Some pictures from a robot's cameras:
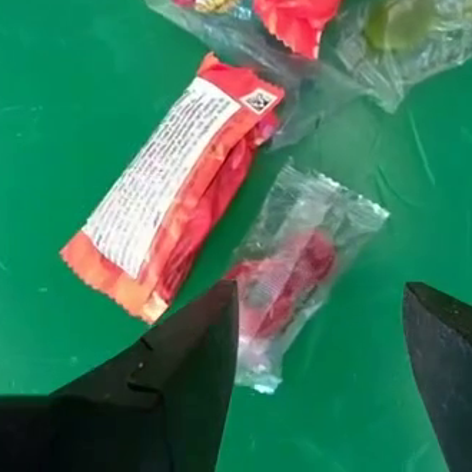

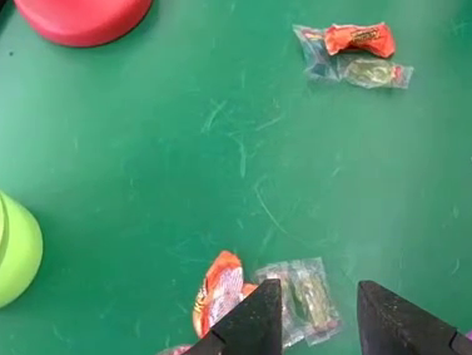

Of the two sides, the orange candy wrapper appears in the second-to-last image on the left.
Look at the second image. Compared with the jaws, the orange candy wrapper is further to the right in the image.
